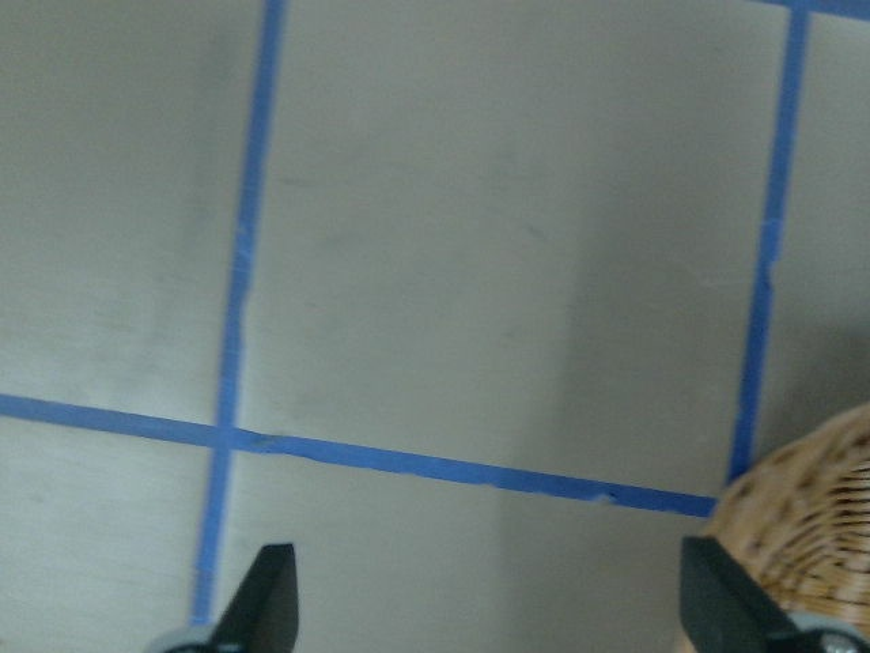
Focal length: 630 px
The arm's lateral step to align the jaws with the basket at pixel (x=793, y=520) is 11 centimetres to the right.
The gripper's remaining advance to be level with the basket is 5 centimetres.
